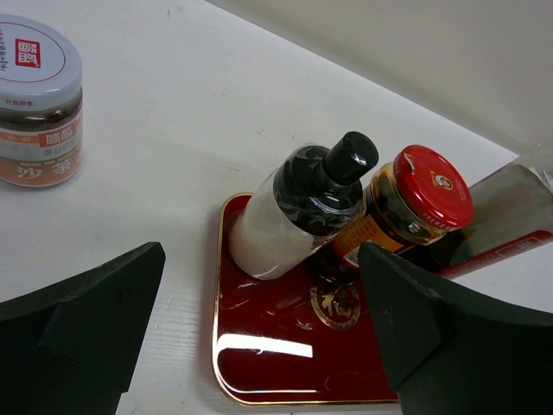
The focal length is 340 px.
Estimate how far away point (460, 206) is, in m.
0.22
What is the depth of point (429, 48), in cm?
54.0
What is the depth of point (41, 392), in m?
0.07
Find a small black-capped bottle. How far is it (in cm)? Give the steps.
Pixel: (309, 198)
Edge pixels: (277, 169), (331, 237)
Apparent size = sqrt((331 - 277)^2 + (237 - 169)^2) = 87 px
Physical size ≈ 5.6 cm
Depth = focal length * physical size / apparent size = 340 * 5.6 / 87 = 21.9 cm
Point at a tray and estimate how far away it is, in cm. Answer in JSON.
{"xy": [282, 352], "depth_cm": 26.4}
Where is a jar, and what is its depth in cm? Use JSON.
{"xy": [41, 67], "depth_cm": 18.3}
